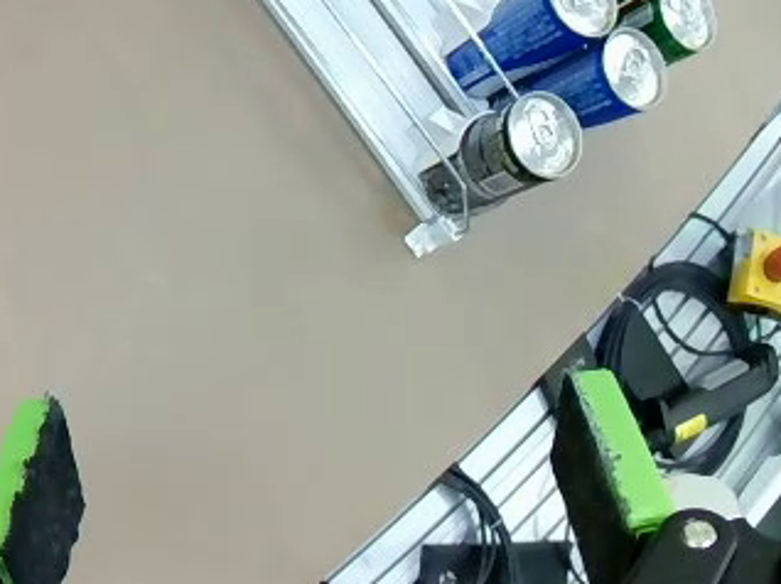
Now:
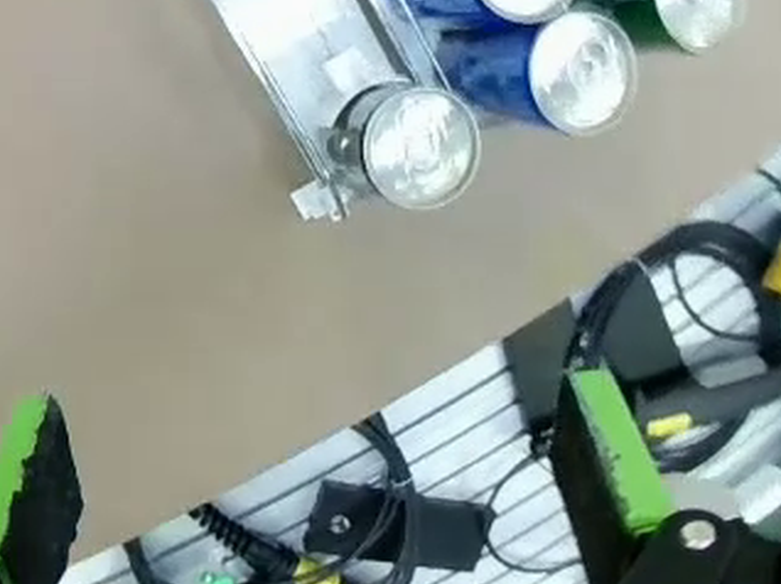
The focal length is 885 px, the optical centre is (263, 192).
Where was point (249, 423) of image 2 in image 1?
[404, 442]
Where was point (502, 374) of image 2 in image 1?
[547, 417]
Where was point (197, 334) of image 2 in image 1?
[352, 367]
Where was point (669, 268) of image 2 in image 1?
[652, 305]
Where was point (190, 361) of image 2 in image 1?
[349, 392]
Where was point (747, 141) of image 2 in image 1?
[708, 159]
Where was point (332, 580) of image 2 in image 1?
out of view
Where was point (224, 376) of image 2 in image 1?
[378, 401]
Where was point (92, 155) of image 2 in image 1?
[246, 219]
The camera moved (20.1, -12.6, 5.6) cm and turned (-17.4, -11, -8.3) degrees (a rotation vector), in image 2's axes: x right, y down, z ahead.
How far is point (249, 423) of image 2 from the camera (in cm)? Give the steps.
In image 1: (404, 442)
Lens distortion: too large to triangulate
Depth by eye ≈ 51.8 cm
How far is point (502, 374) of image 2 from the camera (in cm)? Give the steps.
In image 1: (547, 417)
Lens distortion: too large to triangulate
Depth by eye ≈ 69.3 cm
